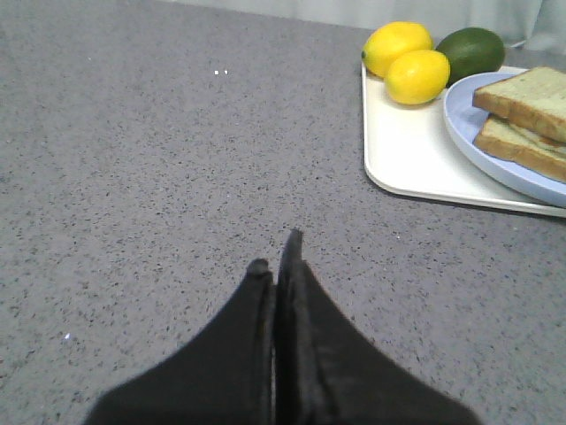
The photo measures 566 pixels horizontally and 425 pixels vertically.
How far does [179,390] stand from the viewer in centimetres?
6.0

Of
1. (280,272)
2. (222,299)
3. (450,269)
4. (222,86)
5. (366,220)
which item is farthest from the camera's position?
(222,86)

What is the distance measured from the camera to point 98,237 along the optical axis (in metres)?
0.335

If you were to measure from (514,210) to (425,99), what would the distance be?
0.161 m

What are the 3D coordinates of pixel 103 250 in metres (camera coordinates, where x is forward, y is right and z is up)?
(0.327, -0.135, -0.043)

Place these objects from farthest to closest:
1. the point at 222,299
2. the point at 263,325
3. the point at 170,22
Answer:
the point at 170,22 → the point at 222,299 → the point at 263,325

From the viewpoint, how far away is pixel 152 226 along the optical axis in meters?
0.347

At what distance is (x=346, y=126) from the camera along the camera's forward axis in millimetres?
472

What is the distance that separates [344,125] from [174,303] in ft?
0.884

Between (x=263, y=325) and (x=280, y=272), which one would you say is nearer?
(x=263, y=325)

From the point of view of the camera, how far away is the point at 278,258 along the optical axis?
1.096ft

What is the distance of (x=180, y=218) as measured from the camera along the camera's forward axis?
356 millimetres

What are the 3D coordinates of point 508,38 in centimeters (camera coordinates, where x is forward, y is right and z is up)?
(65.2, 33.4, 23.0)

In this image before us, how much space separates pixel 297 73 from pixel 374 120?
0.128 metres

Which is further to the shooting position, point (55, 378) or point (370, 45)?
point (370, 45)

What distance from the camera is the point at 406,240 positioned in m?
0.357

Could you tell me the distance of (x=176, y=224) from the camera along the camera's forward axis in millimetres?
351

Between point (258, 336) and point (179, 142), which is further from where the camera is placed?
point (179, 142)

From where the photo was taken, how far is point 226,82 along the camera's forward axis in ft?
1.693

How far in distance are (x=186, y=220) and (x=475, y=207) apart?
25.6 cm

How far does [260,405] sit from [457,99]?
0.493 meters

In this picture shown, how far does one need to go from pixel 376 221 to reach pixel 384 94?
214 mm

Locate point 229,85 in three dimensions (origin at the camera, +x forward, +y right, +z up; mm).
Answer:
(512, -64, 126)
